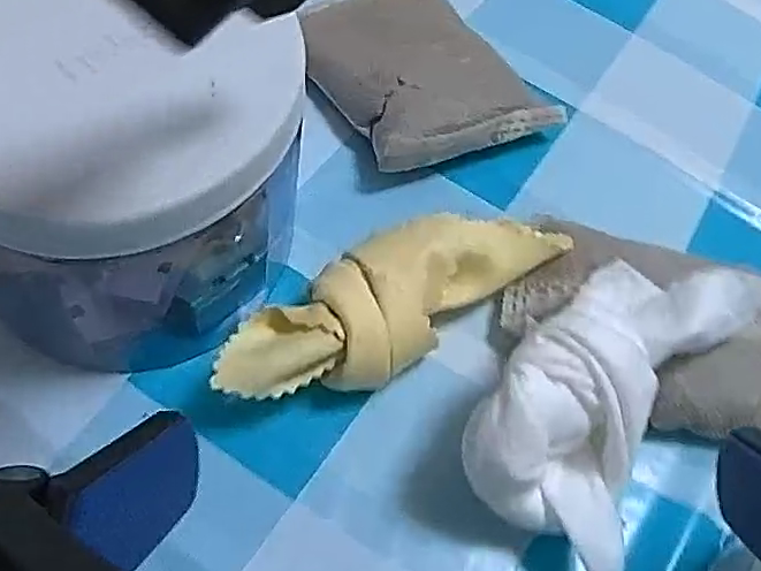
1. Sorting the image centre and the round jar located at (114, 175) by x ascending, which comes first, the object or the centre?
The object.
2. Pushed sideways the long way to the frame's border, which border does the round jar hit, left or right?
Right.
